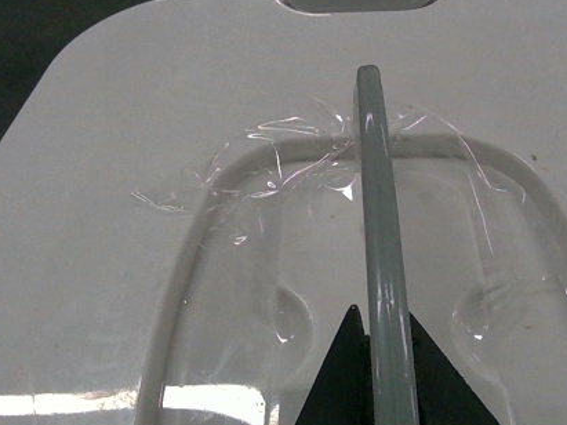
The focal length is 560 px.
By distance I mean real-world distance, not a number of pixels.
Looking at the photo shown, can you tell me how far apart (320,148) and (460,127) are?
42mm

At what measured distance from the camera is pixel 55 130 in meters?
0.18

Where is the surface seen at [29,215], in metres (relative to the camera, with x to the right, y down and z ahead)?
(-0.067, 0.001, 0.153)

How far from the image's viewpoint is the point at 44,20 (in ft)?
1.96

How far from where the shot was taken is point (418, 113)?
6.62 inches

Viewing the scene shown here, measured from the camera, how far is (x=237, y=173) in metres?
0.16

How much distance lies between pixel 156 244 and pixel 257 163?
0.121 ft

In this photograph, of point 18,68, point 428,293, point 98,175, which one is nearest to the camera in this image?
point 428,293

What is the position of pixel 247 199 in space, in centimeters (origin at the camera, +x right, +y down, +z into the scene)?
(-1.0, -0.4, 15.2)

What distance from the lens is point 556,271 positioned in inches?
5.03

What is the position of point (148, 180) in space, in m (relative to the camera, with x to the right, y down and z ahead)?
(-0.037, -0.009, 0.159)

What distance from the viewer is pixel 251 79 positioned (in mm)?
185

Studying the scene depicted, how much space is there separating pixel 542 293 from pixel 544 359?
1.7cm

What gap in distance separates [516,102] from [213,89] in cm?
9.6

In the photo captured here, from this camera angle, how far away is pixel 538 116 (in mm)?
163

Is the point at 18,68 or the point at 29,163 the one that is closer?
the point at 29,163

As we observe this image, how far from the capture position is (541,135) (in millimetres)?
158

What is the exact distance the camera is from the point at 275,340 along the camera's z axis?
12.4cm

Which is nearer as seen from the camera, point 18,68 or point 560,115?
point 560,115

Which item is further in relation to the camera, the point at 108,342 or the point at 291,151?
the point at 291,151

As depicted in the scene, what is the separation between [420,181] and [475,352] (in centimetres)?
5.1

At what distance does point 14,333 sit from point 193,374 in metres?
0.04

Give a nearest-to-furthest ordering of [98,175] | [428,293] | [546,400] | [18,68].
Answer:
[546,400] → [428,293] → [98,175] → [18,68]
